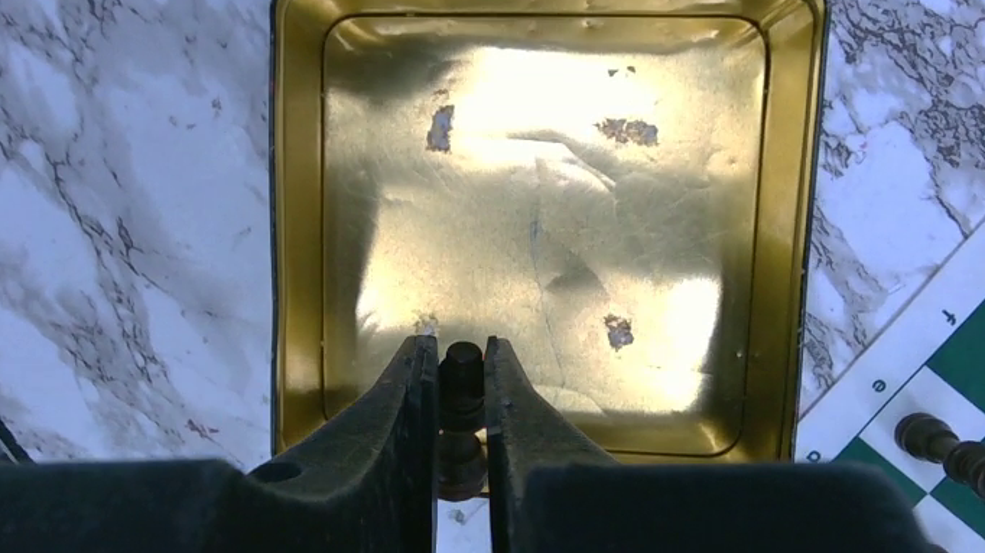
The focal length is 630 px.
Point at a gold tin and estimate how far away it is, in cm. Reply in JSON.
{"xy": [543, 126], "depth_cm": 24.2}
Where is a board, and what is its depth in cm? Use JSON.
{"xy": [974, 360], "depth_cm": 23.8}
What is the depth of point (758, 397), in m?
0.225
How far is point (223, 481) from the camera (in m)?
0.033
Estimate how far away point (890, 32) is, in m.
0.230
